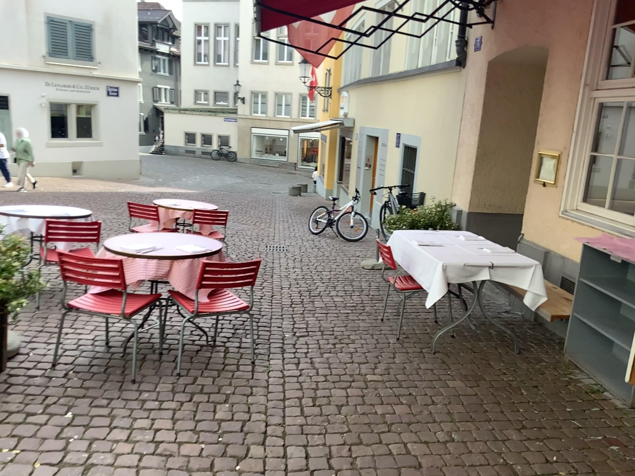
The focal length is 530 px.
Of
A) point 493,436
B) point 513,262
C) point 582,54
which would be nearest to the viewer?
point 493,436

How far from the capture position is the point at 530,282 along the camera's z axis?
3.78 meters

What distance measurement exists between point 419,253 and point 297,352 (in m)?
1.21

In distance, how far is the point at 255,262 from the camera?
348 centimetres

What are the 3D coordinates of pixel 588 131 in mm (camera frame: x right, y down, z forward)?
(2285, -886, 4359)

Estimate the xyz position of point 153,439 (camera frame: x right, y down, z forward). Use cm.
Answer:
(-79, 100, 262)

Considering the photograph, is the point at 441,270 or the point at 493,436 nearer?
the point at 493,436

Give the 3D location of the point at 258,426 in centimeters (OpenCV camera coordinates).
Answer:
(-29, 101, 282)

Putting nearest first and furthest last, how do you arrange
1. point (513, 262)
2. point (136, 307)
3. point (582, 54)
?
point (136, 307) → point (513, 262) → point (582, 54)

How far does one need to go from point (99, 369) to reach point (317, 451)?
1644 mm

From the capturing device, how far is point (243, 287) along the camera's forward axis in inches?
133

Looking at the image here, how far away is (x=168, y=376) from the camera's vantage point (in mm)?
3396

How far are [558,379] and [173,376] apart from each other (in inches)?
102

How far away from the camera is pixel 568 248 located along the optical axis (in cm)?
431

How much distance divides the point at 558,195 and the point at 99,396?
3.84 m

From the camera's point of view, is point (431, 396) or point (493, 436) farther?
point (431, 396)

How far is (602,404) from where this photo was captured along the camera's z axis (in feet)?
10.5

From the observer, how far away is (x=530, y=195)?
15.6 ft

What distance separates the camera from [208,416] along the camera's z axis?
2.89 m

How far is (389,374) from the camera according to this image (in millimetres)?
3602

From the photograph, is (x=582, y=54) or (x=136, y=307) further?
(x=582, y=54)

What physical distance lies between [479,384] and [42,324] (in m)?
3.26

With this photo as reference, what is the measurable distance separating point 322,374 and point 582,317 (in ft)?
5.96
